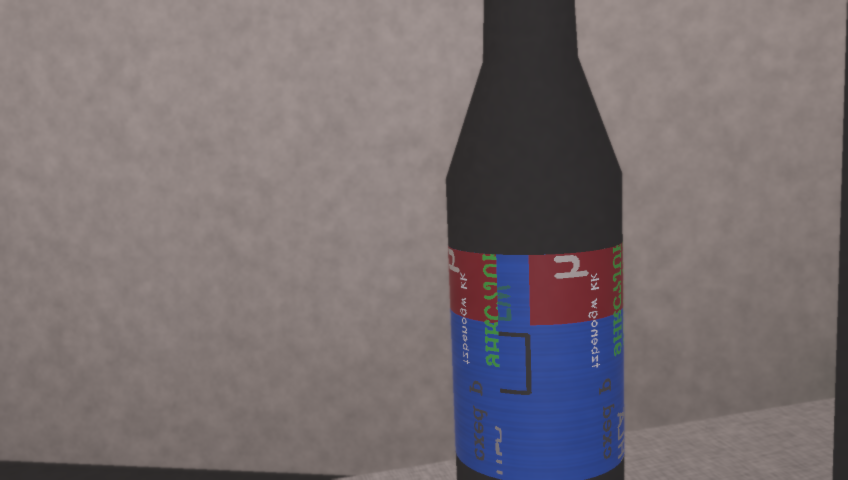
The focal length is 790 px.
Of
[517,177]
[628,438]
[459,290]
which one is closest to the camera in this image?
[517,177]

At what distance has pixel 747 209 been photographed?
237.3 cm

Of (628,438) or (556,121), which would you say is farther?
(628,438)

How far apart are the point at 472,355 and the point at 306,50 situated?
241.9 centimetres

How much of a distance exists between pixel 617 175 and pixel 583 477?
9.9 centimetres

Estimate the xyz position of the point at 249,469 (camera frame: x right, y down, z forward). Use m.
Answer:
(-0.622, 0.818, 2.807)

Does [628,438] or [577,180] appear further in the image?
[628,438]

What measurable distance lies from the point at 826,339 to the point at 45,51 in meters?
2.72

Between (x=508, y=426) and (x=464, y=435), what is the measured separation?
21 mm

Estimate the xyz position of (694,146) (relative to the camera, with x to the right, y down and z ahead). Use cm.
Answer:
(81.6, -28.2, 237.6)

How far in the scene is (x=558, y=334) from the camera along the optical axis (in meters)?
0.25

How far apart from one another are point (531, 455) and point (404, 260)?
2341mm

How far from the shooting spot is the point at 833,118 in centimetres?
229.4

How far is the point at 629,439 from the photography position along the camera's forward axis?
2.060ft

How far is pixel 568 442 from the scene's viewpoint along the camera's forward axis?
0.832 ft

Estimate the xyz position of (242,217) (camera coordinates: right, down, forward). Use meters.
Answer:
(-0.617, -0.076, 2.678)

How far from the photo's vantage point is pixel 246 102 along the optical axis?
2.62 m

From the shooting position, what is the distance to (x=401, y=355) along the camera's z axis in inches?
103.99

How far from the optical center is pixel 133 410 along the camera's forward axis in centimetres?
286.1

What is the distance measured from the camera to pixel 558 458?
0.833 feet

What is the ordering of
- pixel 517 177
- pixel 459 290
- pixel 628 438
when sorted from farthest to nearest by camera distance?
pixel 628 438
pixel 459 290
pixel 517 177

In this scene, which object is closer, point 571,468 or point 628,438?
point 571,468

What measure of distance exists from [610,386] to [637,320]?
2.31 meters
